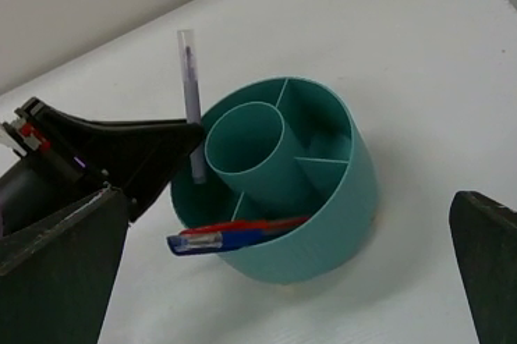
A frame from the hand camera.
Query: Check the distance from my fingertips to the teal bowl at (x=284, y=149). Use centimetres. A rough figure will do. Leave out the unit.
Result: 23
